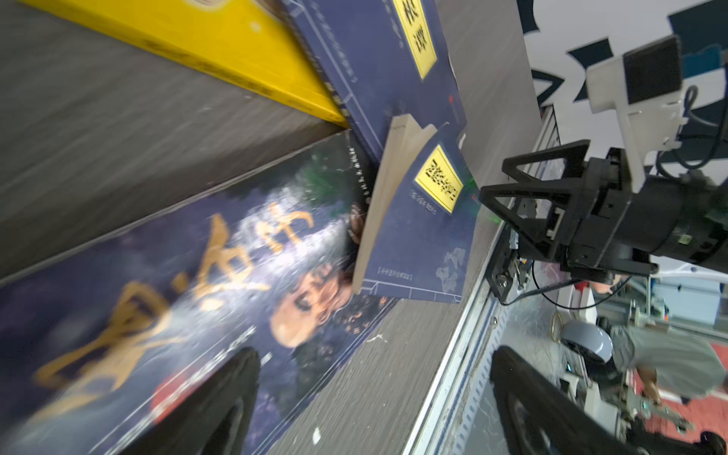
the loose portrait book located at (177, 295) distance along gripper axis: 29 millimetres
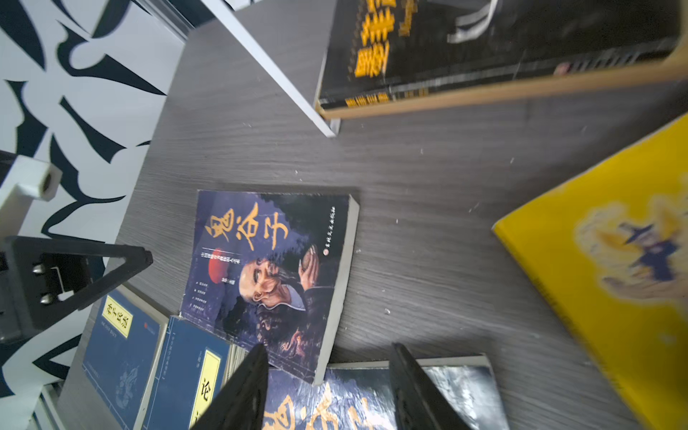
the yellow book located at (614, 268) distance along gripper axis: 44 millimetres
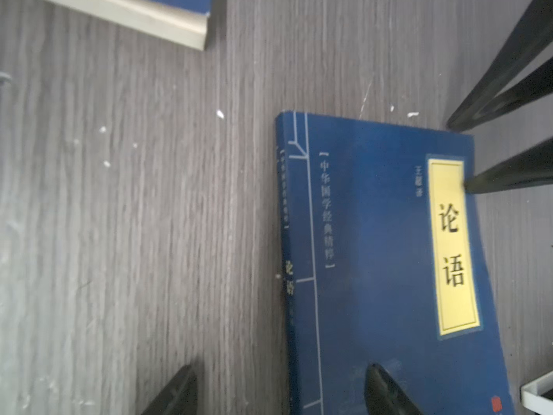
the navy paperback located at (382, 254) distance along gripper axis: 45 millimetres
